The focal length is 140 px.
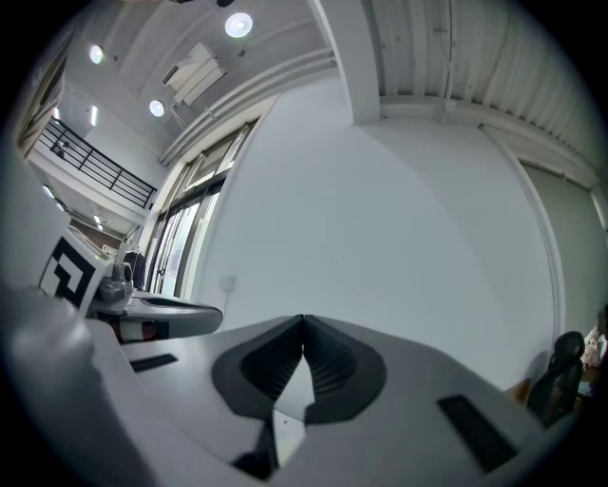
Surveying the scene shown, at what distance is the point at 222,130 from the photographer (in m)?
2.75

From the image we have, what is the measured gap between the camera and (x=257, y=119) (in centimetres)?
255.8

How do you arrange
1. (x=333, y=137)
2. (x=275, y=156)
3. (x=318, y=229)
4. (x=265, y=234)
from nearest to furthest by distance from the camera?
(x=318, y=229) < (x=265, y=234) < (x=333, y=137) < (x=275, y=156)

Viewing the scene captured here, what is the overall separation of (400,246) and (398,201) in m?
0.22

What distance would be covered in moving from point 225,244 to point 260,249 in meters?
0.31

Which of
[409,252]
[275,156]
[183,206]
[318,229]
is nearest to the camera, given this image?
[409,252]

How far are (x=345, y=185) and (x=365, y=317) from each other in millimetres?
609

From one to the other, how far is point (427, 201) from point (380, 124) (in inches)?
27.56

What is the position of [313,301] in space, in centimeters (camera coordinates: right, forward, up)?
(3.3, 56.2, -23.3)

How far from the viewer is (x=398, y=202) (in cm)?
56.4

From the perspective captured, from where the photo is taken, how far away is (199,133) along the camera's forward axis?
286.9 centimetres

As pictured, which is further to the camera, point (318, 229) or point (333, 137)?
point (333, 137)

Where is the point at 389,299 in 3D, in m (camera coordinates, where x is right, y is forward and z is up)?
(0.310, 0.460, -0.201)

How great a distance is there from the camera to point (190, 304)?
0.450 ft

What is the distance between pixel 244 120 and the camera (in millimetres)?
2550

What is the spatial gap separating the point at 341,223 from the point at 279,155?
0.79 m

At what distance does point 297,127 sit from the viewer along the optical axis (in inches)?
42.55

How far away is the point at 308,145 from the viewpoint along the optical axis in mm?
925

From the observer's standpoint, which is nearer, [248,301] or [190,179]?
[248,301]

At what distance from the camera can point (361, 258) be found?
1.803ft

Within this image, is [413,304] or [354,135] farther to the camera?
[354,135]

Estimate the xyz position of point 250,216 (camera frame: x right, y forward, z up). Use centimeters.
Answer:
(-34.9, 87.3, 17.7)

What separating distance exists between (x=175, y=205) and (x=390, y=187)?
3638mm
